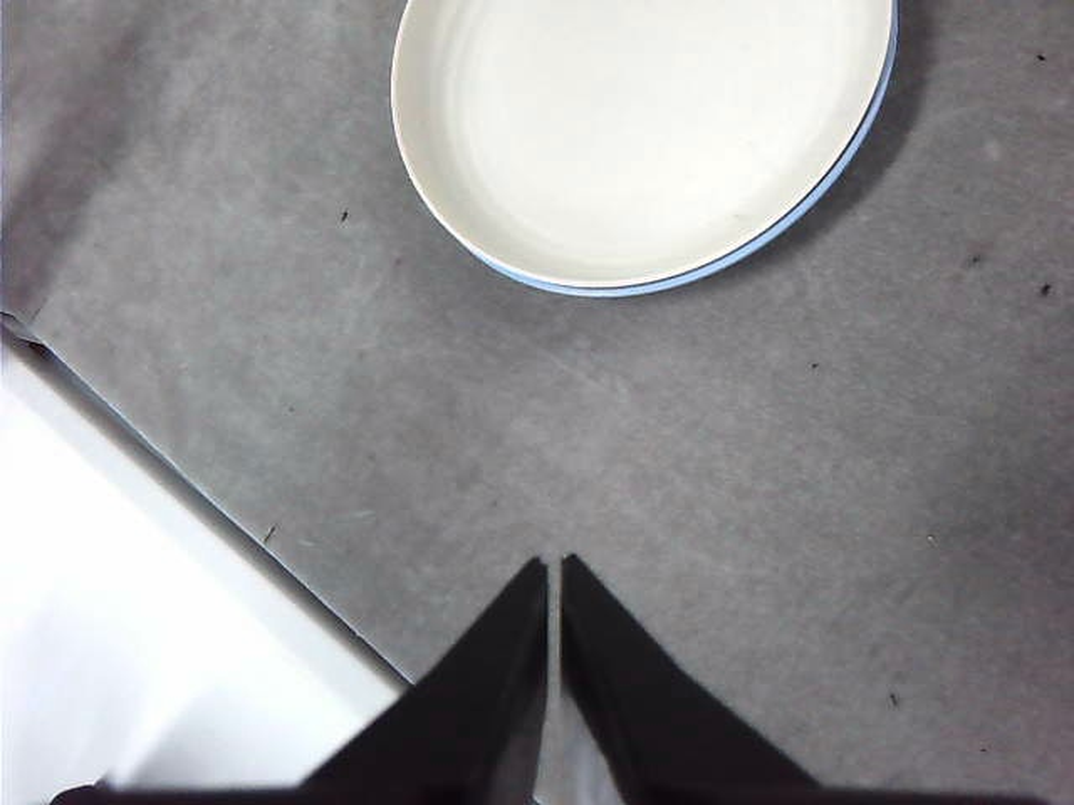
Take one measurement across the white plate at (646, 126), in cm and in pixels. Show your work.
Real span ≈ 19.1 cm
Edges: (398, 149), (858, 149)
Apparent span = 858 - 398 = 460 px
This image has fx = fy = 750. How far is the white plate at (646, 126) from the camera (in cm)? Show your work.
Distance from the camera = focal length * real span / apparent span = 750 * 19.1 / 460 = 31.1 cm
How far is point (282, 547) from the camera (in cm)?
34.9
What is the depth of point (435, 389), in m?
0.338
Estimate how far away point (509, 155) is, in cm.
34.1
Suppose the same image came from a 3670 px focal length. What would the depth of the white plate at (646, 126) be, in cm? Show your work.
Distance from the camera = focal length * real span / apparent span = 3670 * 19.1 / 460 = 152.4 cm
